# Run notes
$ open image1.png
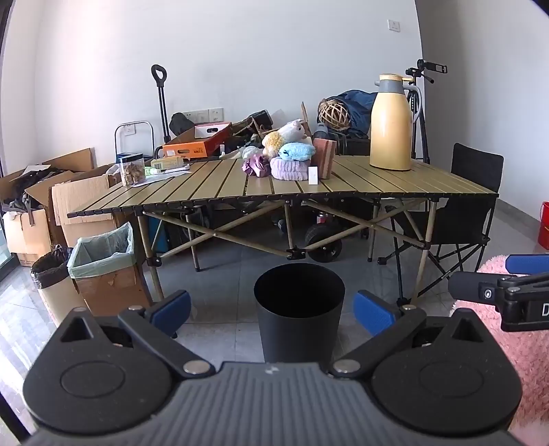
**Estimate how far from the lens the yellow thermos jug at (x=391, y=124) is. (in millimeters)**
683 millimeters

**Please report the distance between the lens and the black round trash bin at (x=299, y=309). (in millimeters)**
733 millimeters

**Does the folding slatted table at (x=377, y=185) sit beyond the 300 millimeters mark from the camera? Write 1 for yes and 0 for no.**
1

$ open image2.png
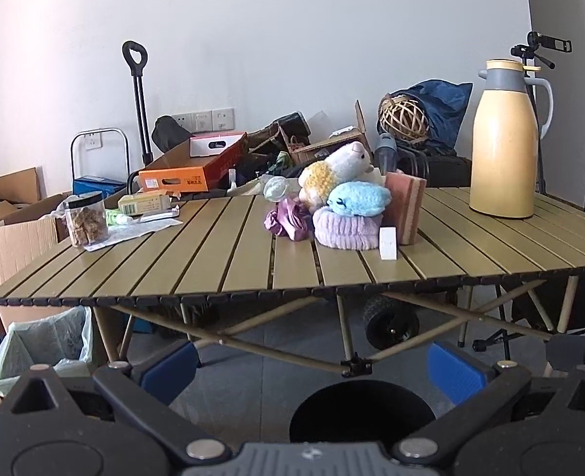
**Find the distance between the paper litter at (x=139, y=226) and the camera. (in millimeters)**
727 millimeters

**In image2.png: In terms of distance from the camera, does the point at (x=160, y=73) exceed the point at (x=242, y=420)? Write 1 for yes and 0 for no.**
1

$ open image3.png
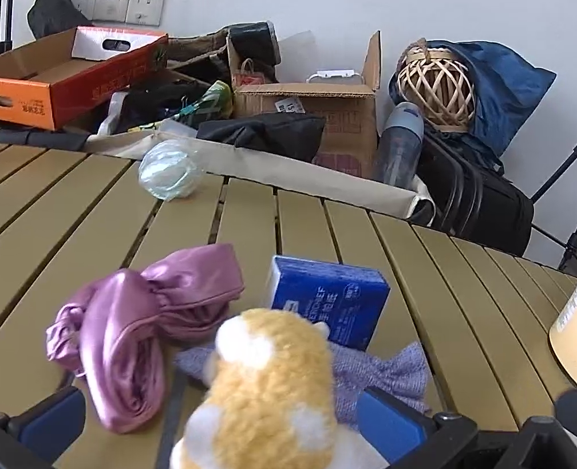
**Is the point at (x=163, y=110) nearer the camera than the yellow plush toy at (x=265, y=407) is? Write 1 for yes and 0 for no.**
0

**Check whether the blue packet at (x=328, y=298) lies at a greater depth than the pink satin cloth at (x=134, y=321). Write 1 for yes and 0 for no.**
1

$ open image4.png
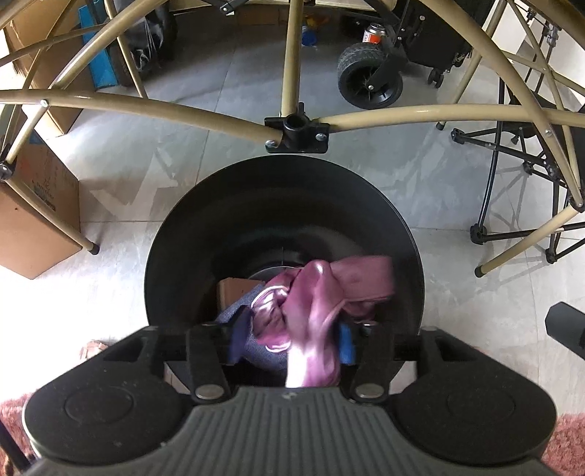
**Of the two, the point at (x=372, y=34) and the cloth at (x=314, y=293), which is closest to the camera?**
the cloth at (x=314, y=293)

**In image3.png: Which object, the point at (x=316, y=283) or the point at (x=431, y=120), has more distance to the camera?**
the point at (x=431, y=120)

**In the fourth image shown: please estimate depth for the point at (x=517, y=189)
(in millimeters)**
598 millimeters

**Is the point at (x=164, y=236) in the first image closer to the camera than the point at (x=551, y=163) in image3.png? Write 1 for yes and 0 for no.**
0

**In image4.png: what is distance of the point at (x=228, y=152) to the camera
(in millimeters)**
583 millimeters

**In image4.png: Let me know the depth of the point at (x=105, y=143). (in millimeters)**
598 millimeters

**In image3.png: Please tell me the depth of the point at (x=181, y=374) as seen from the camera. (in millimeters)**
225 millimeters

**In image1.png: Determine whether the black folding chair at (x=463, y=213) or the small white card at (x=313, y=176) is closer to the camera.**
the small white card

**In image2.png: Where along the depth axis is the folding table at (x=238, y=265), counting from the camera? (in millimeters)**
495 millimeters

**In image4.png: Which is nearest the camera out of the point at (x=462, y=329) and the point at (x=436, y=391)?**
the point at (x=436, y=391)

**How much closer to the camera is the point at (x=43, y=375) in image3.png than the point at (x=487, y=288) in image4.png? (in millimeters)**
287 millimeters

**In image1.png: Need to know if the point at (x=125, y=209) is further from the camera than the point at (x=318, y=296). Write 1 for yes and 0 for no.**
0

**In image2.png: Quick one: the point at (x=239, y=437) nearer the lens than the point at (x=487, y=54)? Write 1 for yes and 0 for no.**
1

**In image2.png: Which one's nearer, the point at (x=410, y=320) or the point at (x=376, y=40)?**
the point at (x=410, y=320)

